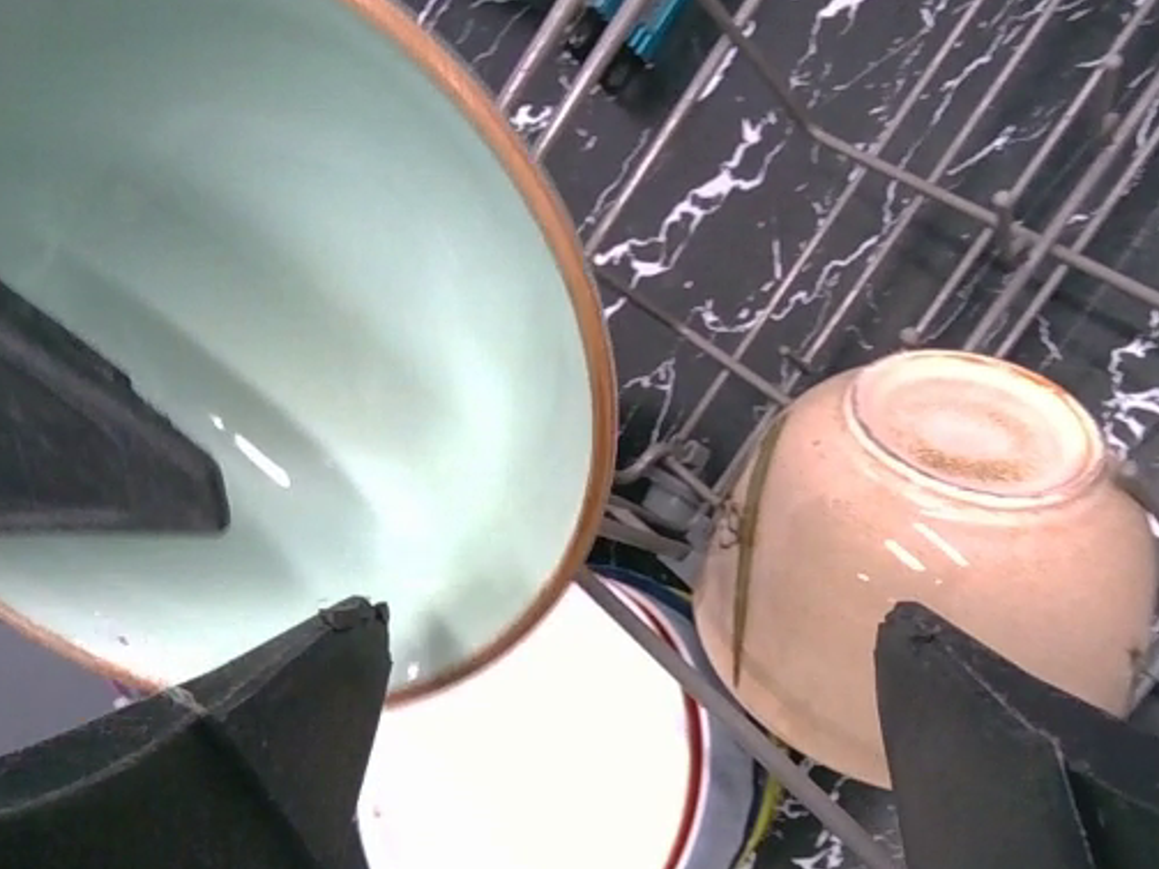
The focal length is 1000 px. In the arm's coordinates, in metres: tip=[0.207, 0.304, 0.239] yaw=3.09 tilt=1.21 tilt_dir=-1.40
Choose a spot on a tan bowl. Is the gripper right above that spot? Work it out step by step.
Tan bowl: pixel (929, 473)
Spot straight below the gripper: (831, 673)
Error right in the picture ≈ 0.026 m
Error up in the picture ≈ 0.041 m
Picture right, in the arm's axes = (cos(yaw), sin(yaw)) = (cos(3.09), sin(3.09)) = (-0.999, 0.052)
Picture up, in the arm's axes = (-sin(yaw), cos(yaw)) = (-0.052, -0.999)
Move = error right * picture right + error up * picture up = 0.026 * (-0.999, 0.052) + 0.041 * (-0.052, -0.999) = (-0.028, -0.040) m
Goal = tip + move = (0.207, 0.304) + (-0.028, -0.040) = (0.179, 0.264) m
Distance to move = sqrt((-0.028)^2 + (-0.040)^2) = 0.049 m
Lined up (within 0.02 m)? 0.049 >= 0.02, so no
